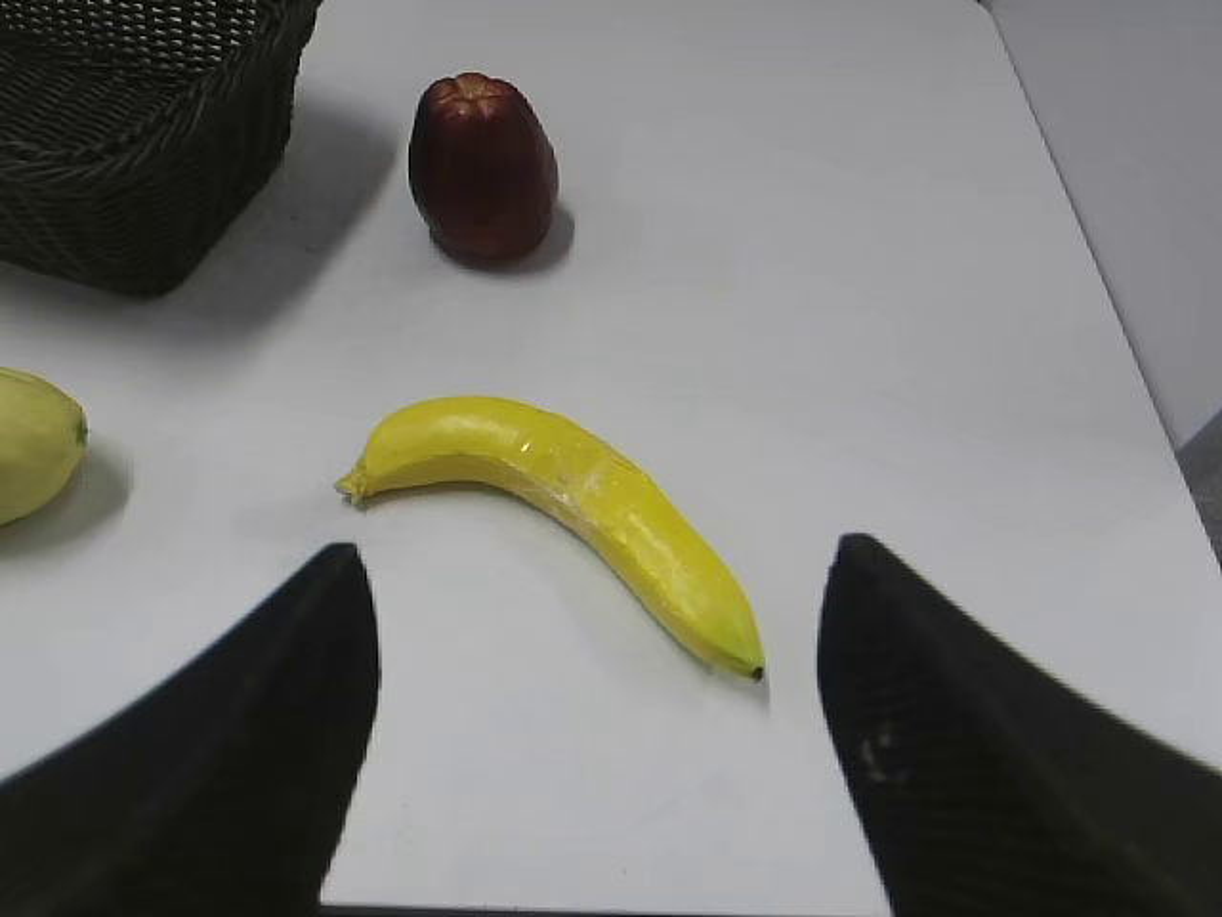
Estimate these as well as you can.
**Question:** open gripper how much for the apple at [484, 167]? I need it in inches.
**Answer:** Looks like 2.7 in.

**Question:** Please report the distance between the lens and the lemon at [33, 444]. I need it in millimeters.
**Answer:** The camera is 337 mm from the lemon at [33, 444].

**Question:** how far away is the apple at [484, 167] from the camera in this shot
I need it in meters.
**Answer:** Roughly 0.416 m from the viewpoint.

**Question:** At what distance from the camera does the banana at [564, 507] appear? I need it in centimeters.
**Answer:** Looks like 35.8 cm.

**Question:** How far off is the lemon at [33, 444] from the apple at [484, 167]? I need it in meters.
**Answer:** Somewhere around 0.208 m.

